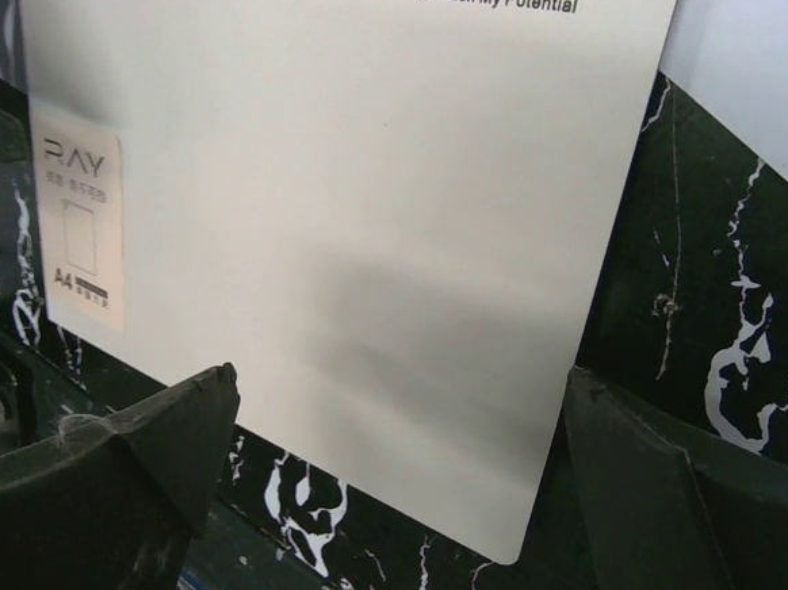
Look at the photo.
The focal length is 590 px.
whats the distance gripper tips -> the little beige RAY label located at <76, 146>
roughly 0.174 m
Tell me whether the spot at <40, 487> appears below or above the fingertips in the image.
below
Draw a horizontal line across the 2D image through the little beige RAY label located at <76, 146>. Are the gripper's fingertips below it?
yes
